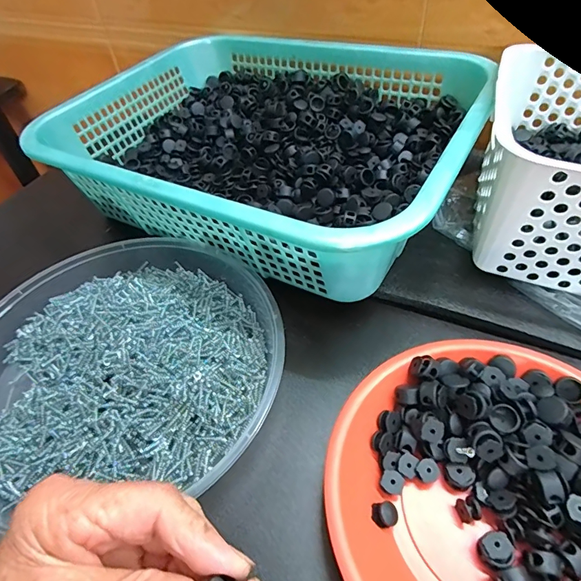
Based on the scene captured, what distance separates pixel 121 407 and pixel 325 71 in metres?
0.410

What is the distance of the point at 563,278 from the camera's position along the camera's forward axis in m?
0.308

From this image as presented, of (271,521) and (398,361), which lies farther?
(398,361)

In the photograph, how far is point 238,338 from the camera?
31.5 centimetres

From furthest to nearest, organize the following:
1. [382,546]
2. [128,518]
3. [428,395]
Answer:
[428,395]
[382,546]
[128,518]

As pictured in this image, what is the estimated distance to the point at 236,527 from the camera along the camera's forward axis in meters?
0.245

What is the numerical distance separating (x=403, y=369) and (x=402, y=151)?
0.738ft

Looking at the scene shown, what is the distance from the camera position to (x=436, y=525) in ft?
0.777

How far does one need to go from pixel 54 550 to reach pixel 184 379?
0.139 m

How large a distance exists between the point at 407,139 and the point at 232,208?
0.739 feet

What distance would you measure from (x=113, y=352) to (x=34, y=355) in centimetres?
7.7

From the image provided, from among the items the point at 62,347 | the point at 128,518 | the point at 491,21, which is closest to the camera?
the point at 128,518

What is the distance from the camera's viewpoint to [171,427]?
274 mm

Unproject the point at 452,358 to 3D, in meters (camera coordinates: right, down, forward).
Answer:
(0.113, 0.048, 0.282)

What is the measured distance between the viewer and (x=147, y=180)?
30.2 centimetres

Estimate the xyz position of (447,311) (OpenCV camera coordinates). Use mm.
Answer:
(125, 17, 324)

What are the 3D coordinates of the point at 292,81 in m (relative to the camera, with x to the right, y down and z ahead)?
(0.003, -0.233, 0.453)

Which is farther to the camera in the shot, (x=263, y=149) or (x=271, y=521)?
(x=263, y=149)

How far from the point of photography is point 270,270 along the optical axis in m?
0.338

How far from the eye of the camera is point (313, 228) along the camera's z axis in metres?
0.249

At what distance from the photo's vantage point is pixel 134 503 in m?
0.160

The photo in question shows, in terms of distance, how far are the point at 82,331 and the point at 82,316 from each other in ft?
0.047

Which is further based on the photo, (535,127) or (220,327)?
(535,127)
